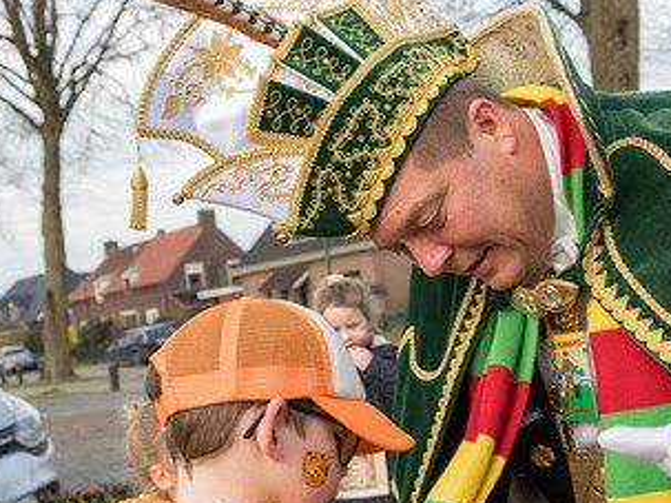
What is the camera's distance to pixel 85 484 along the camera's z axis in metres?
8.38

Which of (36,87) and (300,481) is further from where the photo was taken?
(36,87)

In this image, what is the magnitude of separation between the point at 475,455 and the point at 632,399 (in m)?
0.39

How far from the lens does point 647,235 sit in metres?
1.98

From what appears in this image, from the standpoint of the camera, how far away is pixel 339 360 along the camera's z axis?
1.80m

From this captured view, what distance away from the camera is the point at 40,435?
5.33 metres

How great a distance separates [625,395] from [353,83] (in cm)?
85

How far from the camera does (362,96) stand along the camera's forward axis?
6.77 ft

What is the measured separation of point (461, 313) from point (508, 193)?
1.30ft

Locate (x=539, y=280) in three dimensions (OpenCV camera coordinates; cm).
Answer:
(46, 7, 218)

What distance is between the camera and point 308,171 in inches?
82.6

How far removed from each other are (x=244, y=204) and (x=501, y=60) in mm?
723

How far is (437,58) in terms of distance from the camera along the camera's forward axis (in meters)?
2.16

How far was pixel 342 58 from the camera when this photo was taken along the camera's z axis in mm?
2152

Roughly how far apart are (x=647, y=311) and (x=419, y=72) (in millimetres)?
696

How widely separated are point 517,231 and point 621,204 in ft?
0.72

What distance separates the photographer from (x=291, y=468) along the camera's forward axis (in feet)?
5.66

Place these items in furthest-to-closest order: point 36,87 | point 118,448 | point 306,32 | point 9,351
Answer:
1. point 9,351
2. point 36,87
3. point 118,448
4. point 306,32

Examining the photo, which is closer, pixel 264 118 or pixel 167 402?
pixel 167 402

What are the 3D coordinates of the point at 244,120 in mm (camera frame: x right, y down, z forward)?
(-214, -305, 2291)

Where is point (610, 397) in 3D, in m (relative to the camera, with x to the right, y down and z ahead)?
(0.56, 0.30, 1.95)

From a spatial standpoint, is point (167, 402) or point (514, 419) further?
point (514, 419)

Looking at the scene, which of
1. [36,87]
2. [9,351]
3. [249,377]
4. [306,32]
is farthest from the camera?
[9,351]
